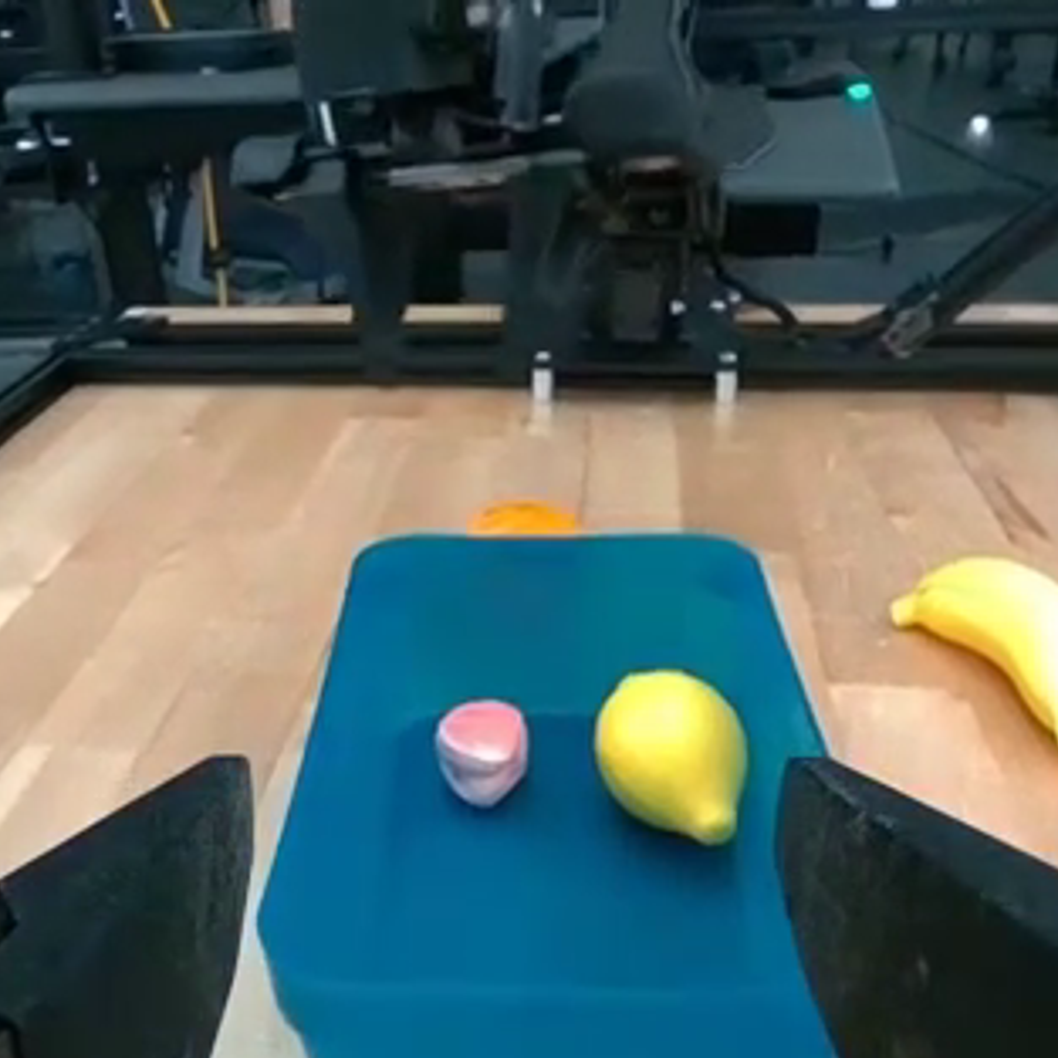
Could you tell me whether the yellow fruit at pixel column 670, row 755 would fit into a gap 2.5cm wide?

no

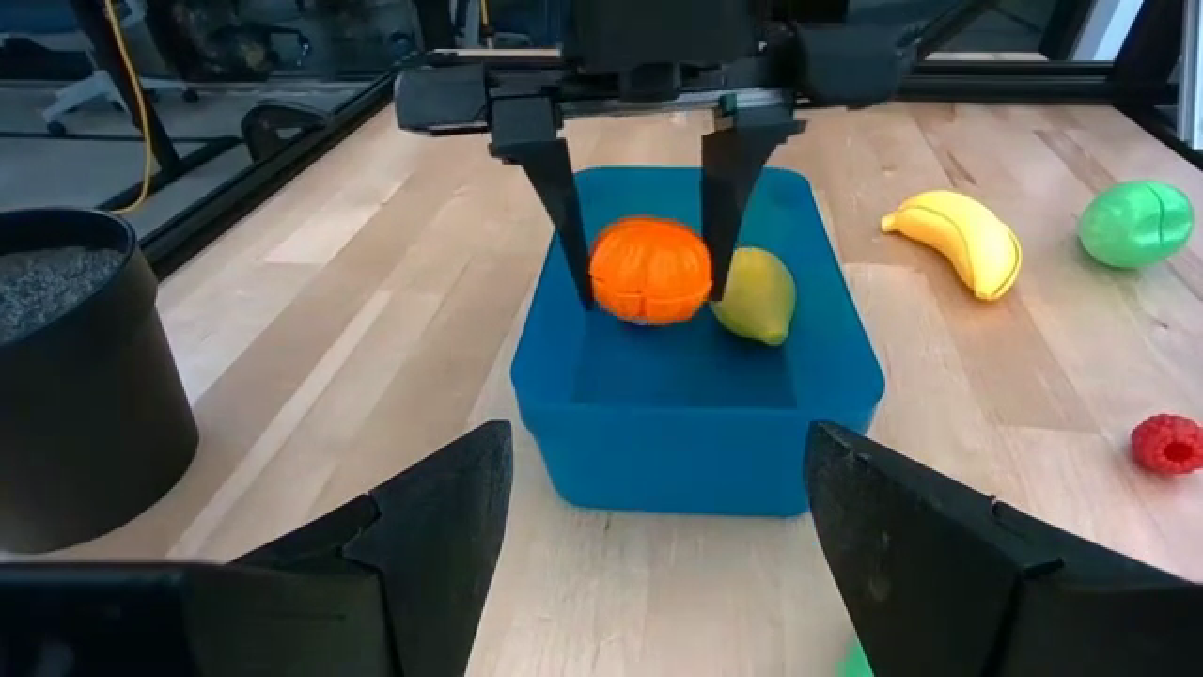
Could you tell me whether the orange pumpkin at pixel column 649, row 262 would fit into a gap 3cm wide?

no

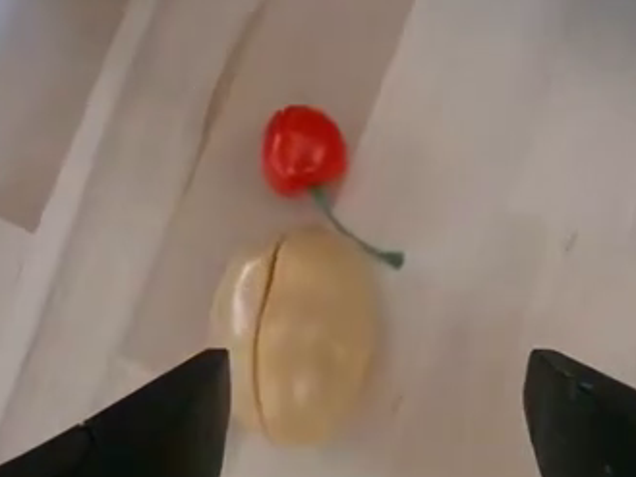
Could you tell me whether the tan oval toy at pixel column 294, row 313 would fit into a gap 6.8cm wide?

yes

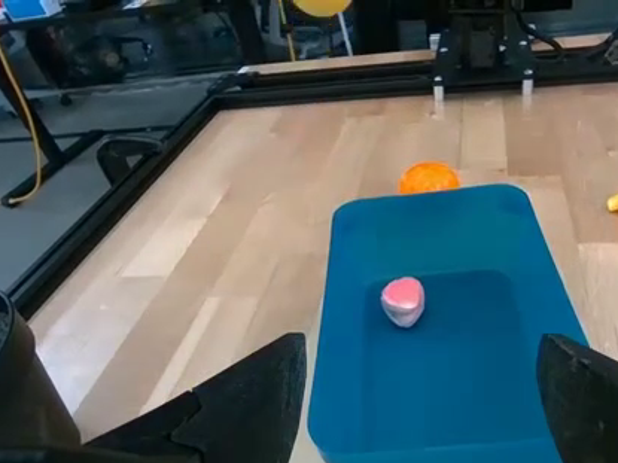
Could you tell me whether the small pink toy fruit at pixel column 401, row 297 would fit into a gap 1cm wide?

no

